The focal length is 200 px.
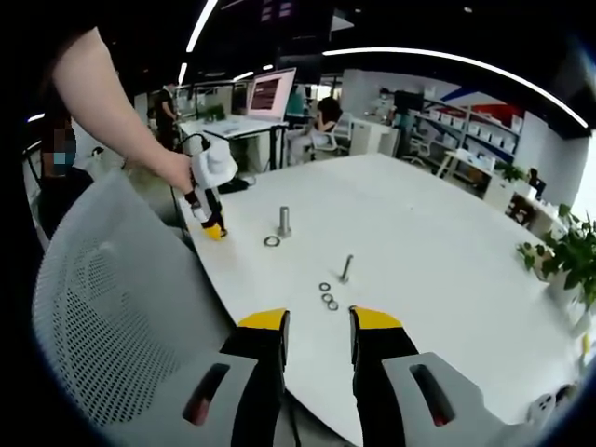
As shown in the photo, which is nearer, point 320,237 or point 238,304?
point 238,304

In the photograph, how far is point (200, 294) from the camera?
27.4 centimetres

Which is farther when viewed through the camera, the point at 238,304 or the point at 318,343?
the point at 238,304

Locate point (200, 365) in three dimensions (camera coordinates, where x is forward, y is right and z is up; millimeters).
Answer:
(49, -41, -52)

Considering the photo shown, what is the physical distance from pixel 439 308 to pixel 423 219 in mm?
321

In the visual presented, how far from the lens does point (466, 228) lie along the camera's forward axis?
1.686 feet

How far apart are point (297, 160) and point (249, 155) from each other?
63.6 centimetres

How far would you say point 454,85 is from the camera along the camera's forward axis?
2.93 meters

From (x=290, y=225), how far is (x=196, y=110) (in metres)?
4.72

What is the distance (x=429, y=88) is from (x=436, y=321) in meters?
5.48

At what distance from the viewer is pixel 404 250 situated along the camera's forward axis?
40.7cm

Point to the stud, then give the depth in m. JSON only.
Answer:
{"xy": [283, 222], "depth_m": 0.406}

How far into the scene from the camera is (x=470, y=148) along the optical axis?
10.323 feet

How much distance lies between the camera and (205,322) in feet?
0.76

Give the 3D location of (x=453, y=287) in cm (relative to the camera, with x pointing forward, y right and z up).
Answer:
(31.7, 29.5, -13.4)

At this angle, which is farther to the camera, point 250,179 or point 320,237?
point 250,179

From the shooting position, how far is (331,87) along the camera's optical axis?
4.82m

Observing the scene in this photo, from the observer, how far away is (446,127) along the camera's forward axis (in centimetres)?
345.1
